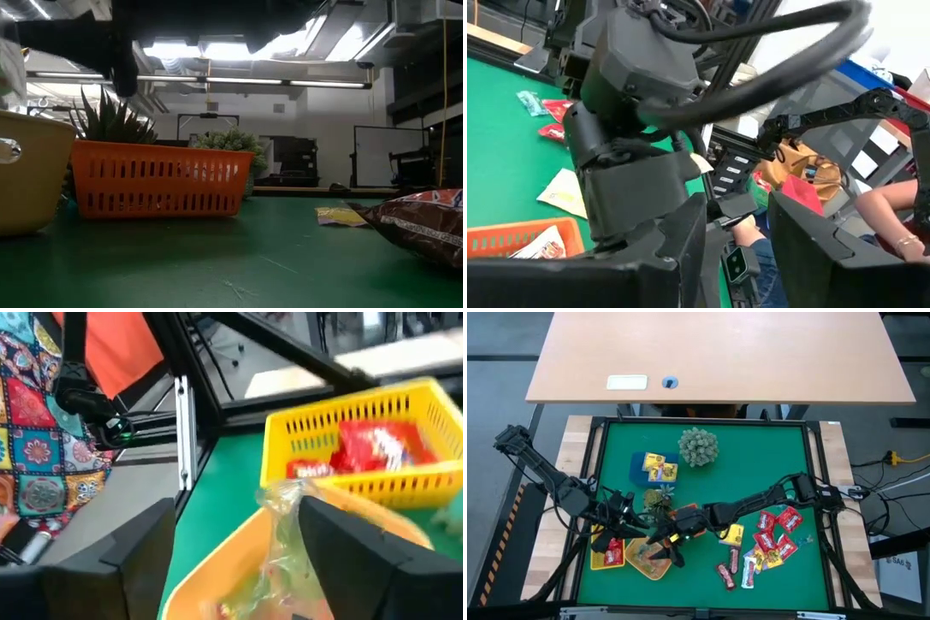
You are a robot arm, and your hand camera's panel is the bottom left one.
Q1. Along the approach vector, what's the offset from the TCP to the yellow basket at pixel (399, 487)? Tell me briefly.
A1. Estimated 91 millimetres.

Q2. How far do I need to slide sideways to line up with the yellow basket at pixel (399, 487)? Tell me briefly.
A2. My estimate is 131 millimetres right.

